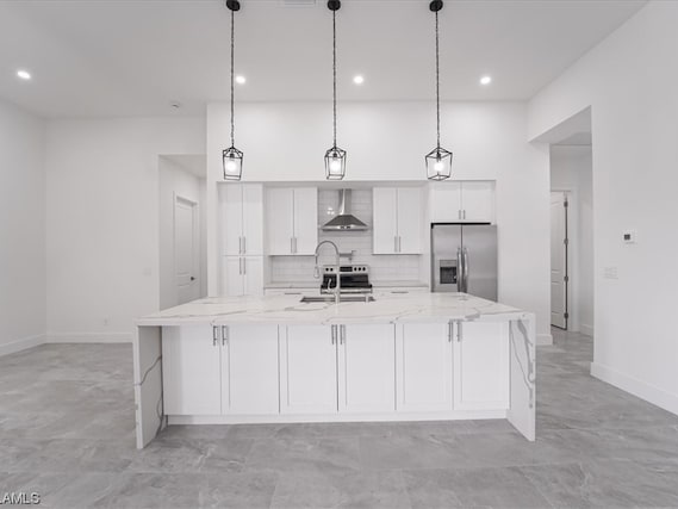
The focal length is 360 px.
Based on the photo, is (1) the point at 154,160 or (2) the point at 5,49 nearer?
(2) the point at 5,49

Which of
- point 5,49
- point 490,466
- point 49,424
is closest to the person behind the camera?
point 490,466

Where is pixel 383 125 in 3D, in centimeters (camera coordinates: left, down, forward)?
(-60, -175, 491)

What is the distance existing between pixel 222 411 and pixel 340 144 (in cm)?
356

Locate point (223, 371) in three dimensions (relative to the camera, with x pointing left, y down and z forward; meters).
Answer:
(0.85, 0.86, 2.67)

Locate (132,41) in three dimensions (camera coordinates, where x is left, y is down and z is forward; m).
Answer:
(2.00, -2.07, 3.53)

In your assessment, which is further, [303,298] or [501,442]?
[303,298]

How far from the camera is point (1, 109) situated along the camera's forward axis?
15.8 ft

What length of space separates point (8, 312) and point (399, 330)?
17.7 ft

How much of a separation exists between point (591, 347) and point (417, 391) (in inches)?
140

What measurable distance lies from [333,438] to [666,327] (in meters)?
2.81

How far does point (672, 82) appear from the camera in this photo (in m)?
2.85

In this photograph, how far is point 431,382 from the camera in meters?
2.68

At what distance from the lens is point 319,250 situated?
5565 mm

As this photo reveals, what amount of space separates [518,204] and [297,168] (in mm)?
3058

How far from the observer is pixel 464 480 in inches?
79.9

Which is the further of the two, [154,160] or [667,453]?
[154,160]

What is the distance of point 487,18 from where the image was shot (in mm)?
3195

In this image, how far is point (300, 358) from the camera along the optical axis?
2.66 meters

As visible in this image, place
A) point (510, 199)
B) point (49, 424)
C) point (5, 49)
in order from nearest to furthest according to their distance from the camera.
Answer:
point (49, 424), point (5, 49), point (510, 199)

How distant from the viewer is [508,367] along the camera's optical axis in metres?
2.68

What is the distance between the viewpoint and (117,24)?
3283mm

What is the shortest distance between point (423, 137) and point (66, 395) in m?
4.94
